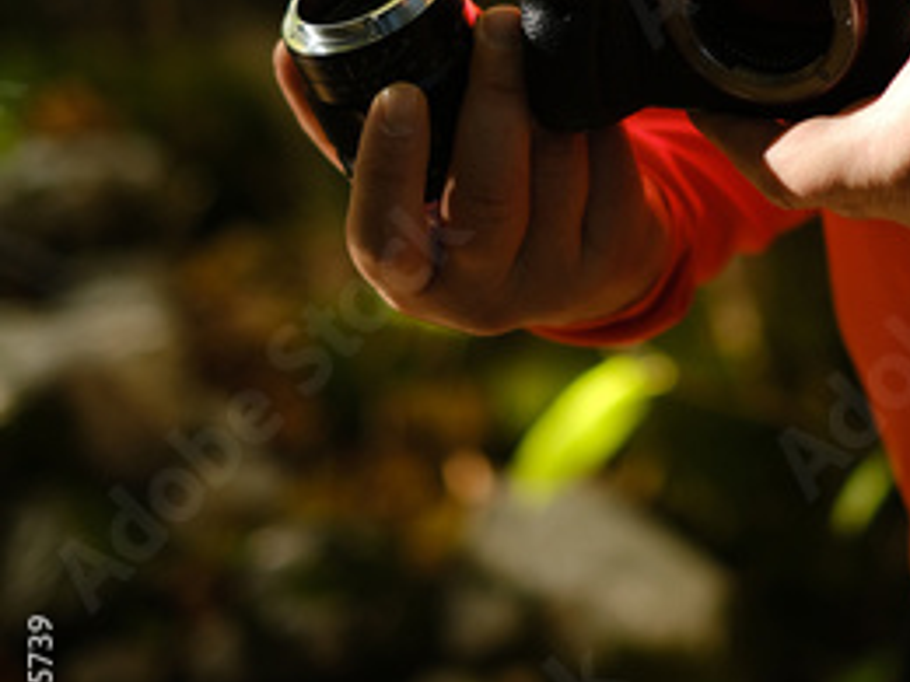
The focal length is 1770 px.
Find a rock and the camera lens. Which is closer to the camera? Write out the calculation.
Rock: at (603, 571), depth: about 111.8 cm
Camera lens: at (383, 40), depth: about 50.1 cm
Comparison: 50.1 < 111.8
Answer: camera lens
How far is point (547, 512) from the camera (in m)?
1.175
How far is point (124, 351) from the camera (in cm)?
125.6
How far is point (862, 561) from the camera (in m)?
1.107
